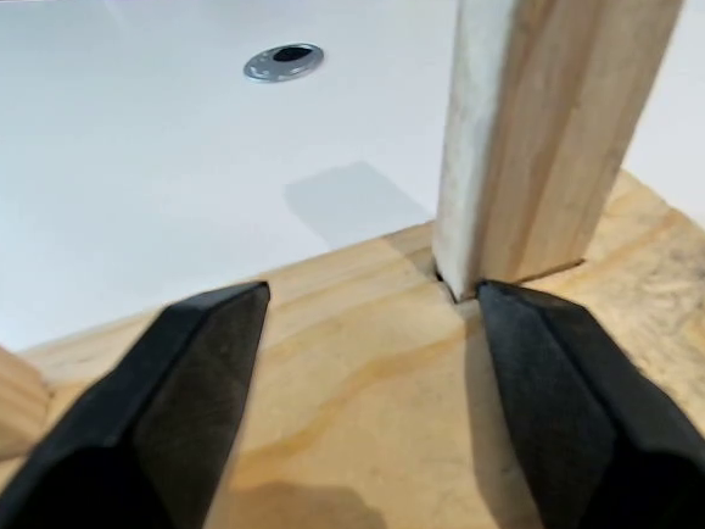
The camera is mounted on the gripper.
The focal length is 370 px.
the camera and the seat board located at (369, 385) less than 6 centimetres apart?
No.
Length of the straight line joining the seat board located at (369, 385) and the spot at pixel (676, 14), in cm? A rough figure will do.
Approximately 10 centimetres.
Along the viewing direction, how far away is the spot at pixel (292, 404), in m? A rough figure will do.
Approximately 0.09 metres.
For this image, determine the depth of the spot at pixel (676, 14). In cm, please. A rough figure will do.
Approximately 7 centimetres.
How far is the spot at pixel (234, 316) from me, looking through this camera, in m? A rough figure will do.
Approximately 0.08 metres.
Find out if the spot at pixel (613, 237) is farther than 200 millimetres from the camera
No.
